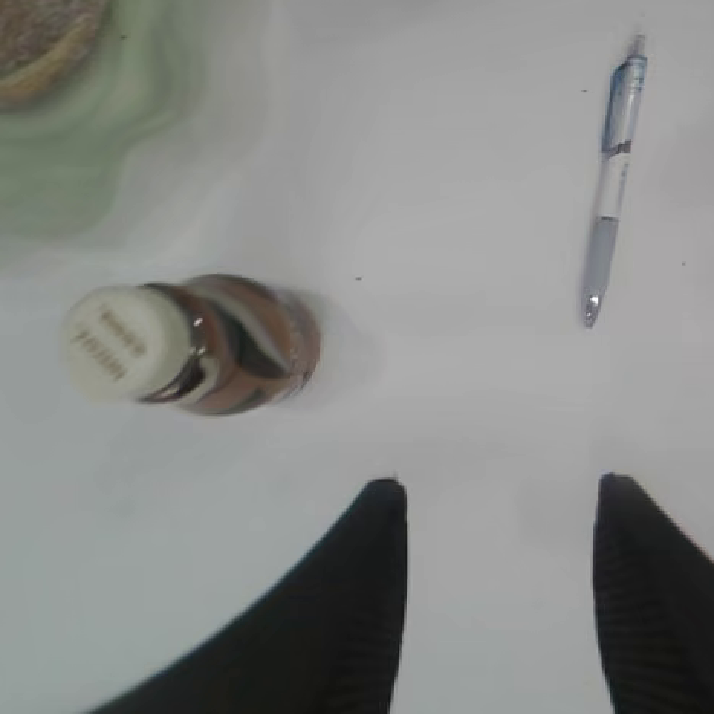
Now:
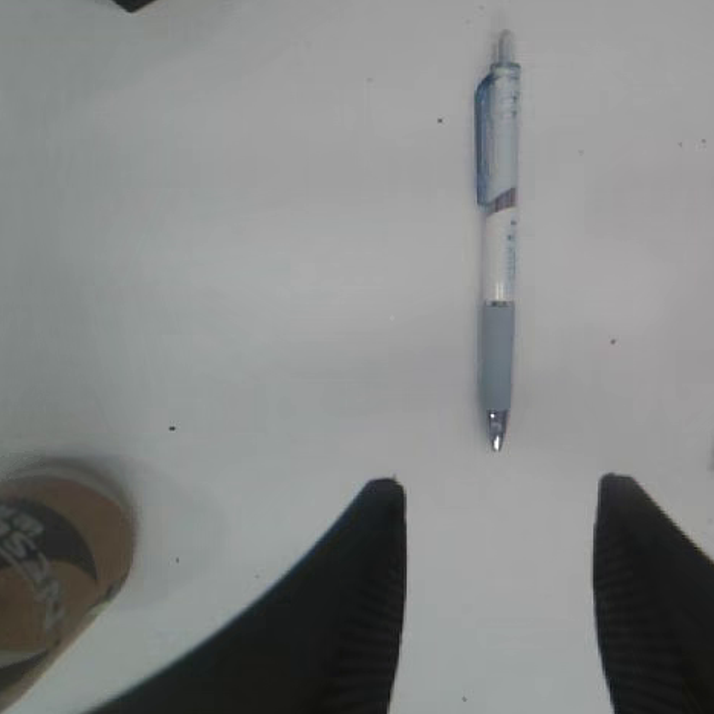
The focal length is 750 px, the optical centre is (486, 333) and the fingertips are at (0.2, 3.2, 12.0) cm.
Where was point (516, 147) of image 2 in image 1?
[636, 113]
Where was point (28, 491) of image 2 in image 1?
[253, 298]
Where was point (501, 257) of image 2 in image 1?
[614, 188]
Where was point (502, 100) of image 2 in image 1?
[631, 80]
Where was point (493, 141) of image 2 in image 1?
[620, 108]
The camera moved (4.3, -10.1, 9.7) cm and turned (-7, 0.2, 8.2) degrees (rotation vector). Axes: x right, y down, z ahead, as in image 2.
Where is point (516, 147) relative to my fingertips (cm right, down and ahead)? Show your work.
Match in image 1: (636, 113)
Lens distortion: small
Corrected for the turn = (636, 113) rotated by (7, -0.2, -8.2) degrees = (599, -11)
Disparity in y = -11 - 147 = -158 px
Pixels from centre = -11 - 333 = -344 px
Depth = (focal length * move down - pixels from centre * move ahead) / disparity = (750 * (-10.1) - (-344) * 9.7) / (-158) = (-7575 - (-3336.8)) / (-158) = -4238.2 / (-158) = 26.8 cm
Right of the camera = (x - centre x) * depth / focal length = (516 - 486) * 26.8 / 750 = 1.1 cm
Down from the camera = (y - centre y) * depth / focal length = (147 - 333) * 26.8 / 750 = -6.6 cm
Offset = (right, down, depth) - fingertips = (1.1, -6.6, 26.8) - (0.2, 3.2, 12.0) = (0.9, -9.8, 14.8) cm
Between the fingers? no
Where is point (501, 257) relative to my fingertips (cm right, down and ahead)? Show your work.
Match in image 1: (614, 188)
Lens distortion: small
Corrected for the turn = (614, 188) rotated by (7, -0.2, -8.2) degrees = (586, 73)
Disparity in y = 73 - 257 = -184 px
Pixels from centre = 73 - 333 = -260 px
Depth = (focal length * move down - pixels from centre * move ahead) / disparity = (750 * (-10.1) - (-260) * 9.7) / (-184) = (-7575 - (-2522)) / (-184) = -5053 / (-184) = 27.5 cm
Right of the camera = (x - centre x) * depth / focal length = (501 - 486) * 27.5 / 750 = 0.6 cm
Down from the camera = (y - centre y) * depth / focal length = (257 - 333) * 27.5 / 750 = -2.8 cm
Offset = (right, down, depth) - fingertips = (0.6, -2.8, 27.5) - (0.2, 3.2, 12.0) = (0.4, -6.0, 15.5) cm
Between the fingers? no
